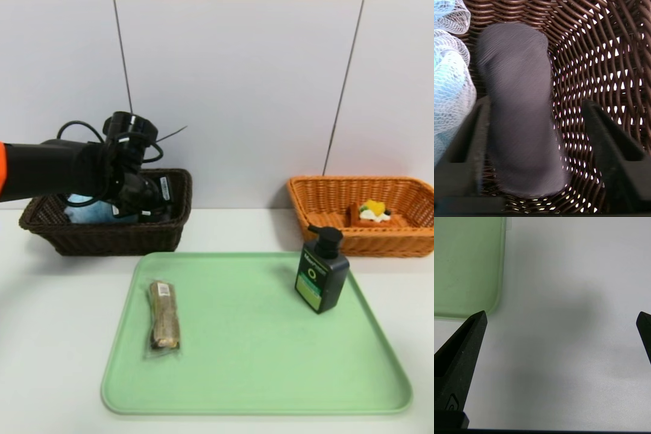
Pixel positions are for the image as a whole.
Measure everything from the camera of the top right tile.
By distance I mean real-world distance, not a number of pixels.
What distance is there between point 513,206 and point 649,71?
13.8 cm

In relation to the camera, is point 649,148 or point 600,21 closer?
point 649,148

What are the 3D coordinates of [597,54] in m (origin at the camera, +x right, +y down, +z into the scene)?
(0.041, -0.041, 0.154)

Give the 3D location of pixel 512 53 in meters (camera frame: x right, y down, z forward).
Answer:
(-0.021, -0.039, 0.136)

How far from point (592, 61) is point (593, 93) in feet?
0.08

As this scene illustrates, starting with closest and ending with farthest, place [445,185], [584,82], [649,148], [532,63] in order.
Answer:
[445,185] → [649,148] → [532,63] → [584,82]

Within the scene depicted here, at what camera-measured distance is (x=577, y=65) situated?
17.2cm

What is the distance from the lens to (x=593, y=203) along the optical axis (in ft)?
0.49

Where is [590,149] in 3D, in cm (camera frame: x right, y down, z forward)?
(3.7, 3.2, 15.9)

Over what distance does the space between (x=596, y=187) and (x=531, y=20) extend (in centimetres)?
14.2

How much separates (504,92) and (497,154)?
44mm

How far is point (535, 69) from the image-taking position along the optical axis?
0.14 metres

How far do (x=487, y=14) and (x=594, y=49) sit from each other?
0.285ft

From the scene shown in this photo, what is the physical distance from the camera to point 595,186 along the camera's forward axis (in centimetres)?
15.0

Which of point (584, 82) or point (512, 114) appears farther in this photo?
point (584, 82)

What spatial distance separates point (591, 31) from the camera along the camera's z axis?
15.7cm

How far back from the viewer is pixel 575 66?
0.17 meters

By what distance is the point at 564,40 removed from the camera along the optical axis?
0.590ft

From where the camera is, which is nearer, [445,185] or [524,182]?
[445,185]

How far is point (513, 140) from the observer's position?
132mm

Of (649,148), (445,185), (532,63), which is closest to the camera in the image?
(445,185)

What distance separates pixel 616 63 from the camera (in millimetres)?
141

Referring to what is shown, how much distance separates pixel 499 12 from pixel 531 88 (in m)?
0.07
